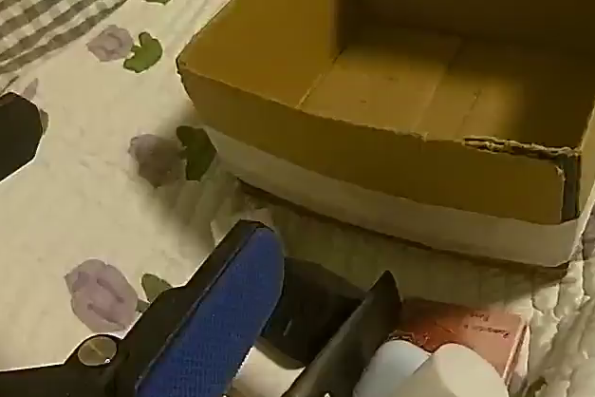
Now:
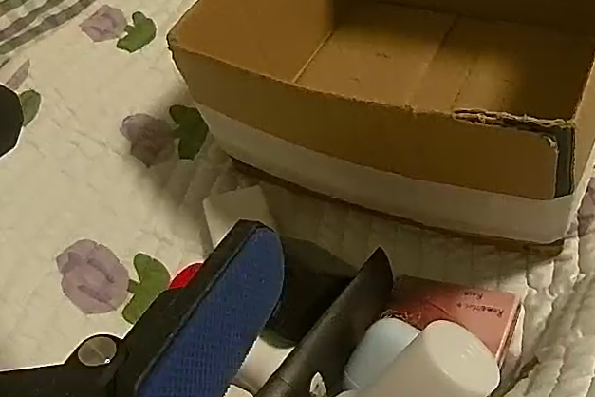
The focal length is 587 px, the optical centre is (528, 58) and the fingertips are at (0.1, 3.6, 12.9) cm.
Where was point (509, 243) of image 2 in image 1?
[515, 266]
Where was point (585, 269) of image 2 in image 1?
[590, 291]
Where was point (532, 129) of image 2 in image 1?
[540, 157]
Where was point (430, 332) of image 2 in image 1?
[439, 354]
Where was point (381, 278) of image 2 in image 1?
[389, 300]
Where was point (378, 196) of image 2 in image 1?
[385, 219]
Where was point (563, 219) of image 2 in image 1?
[568, 243]
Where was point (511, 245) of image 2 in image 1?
[517, 268]
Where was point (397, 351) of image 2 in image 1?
[407, 372]
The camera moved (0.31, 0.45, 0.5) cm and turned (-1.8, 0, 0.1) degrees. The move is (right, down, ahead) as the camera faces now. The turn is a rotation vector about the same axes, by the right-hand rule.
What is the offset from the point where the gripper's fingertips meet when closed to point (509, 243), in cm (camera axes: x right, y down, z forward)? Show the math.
Match in image 1: (515, 266)
Lens distortion: small
Without the rotation = (515, 266) rotated by (1.8, 0, -0.1) degrees = (515, 245)
Parallax in x = 515 - 509 = 6 px, too small to triangulate
Depth by eye ≈ 29.6 cm
Right of the camera ≈ -1.0 cm
Down from the camera ≈ 9.6 cm
Offset = (right, down, depth) - fingertips = (-1.0, 9.6, 29.6) - (0.1, 3.6, 12.9) = (-1.1, 6.0, 16.7) cm
If I closed now, would that point be between the fingertips? no
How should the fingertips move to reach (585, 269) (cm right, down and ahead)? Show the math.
Match in image 1: (590, 291)
Lens distortion: too large to triangulate
Depth by eye ≈ 28.8 cm
Right of the camera ≈ 3.0 cm
Down from the camera ≈ 10.8 cm
Offset = (right, down, depth) - fingertips = (3.0, 10.8, 28.8) - (0.1, 3.6, 12.9) = (2.9, 7.2, 15.9) cm
If I closed now, would that point be between the fingertips? no
